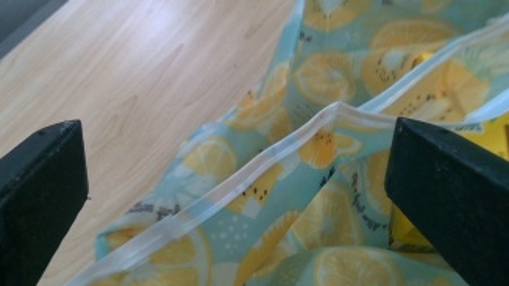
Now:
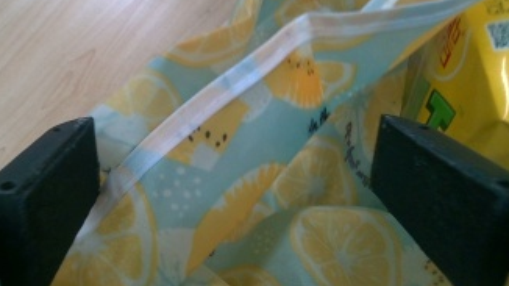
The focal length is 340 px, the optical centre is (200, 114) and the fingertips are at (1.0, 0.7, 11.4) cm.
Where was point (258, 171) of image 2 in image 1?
[283, 218]
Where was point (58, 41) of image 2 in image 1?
[105, 87]
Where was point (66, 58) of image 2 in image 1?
[111, 103]
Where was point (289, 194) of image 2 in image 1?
[304, 231]
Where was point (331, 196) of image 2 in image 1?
[341, 234]
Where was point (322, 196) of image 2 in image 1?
[333, 233]
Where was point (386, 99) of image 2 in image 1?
[385, 158]
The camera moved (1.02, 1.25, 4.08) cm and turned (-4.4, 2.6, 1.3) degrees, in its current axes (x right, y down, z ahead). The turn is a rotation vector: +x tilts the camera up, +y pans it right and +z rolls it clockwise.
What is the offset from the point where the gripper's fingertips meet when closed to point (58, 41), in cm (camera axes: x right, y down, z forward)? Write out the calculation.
Match in image 1: (105, 87)
Lens distortion: small
Corrected for the turn = (105, 87) rotated by (4.4, -2.6, -1.3) degrees = (86, 62)
Parallax in x = 86 - 58 = 28 px
Pixels from centre = 86 - 200 = -114 px
Depth = (focal length * move right - pixels from centre * move ahead) / parallax = (340 * 1.02 - (-114) * 4.08) / 28 = (346.8 - (-465.12)) / 28 = 811.92 / 28 = 29.0 cm
Right of the camera = (x - centre x) * depth / focal length = (58 - 200) * 29.0 / 340 = -12.1 cm
Down from the camera = (y - centre y) * depth / focal length = (41 - 114) * 29.0 / 340 = -6.2 cm
From the fingertips = (right, down, depth) - fingertips = (-12.1, -6.2, 29.0) - (1.0, 0.7, 11.4) = (-13.1, -6.9, 17.6) cm
Between the fingers? no
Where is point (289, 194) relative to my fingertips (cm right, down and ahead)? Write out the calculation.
Match in image 1: (304, 231)
Lens distortion: small
Corrected for the turn = (304, 231) rotated by (4.4, -2.6, -1.3) degrees = (287, 199)
Parallax in y = 199 - 194 = 5 px, too small to triangulate
Depth ≈ 17.4 cm
Right of the camera = (x - centre x) * depth / focal length = (289 - 200) * 17.4 / 340 = 4.6 cm
Down from the camera = (y - centre y) * depth / focal length = (194 - 114) * 17.4 / 340 = 4.1 cm
From the fingertips = (right, down, depth) - fingertips = (4.6, 4.1, 17.4) - (1.0, 0.7, 11.4) = (3.6, 3.4, 6.0) cm
Between the fingers? no
